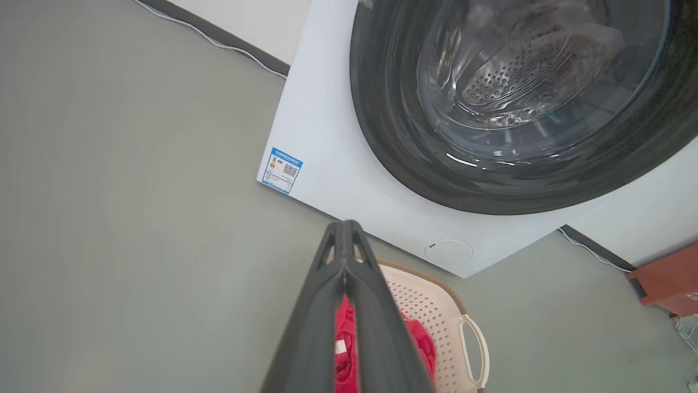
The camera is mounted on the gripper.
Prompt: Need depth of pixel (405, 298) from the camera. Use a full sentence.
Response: Pixel (405, 298) sits 464 millimetres from the camera.

